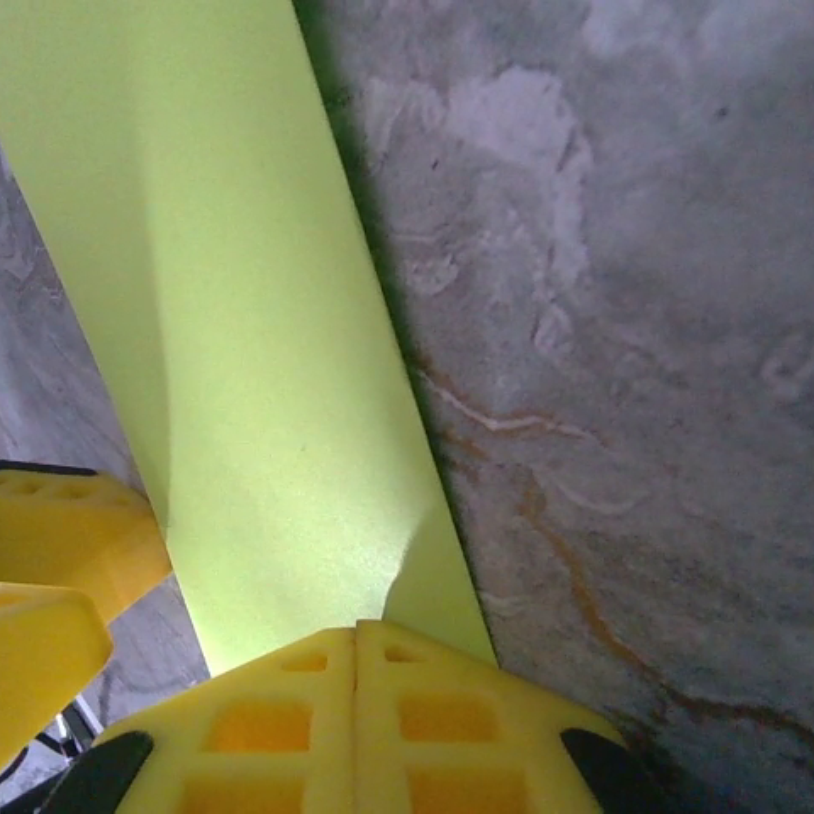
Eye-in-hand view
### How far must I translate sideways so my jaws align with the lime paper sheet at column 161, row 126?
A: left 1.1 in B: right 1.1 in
A

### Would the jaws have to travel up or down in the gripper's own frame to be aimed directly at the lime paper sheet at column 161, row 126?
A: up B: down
A

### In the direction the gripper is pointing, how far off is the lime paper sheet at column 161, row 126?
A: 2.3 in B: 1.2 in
B

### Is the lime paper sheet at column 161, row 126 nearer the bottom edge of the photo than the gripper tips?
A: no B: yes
A

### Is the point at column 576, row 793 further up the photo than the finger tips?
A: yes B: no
B

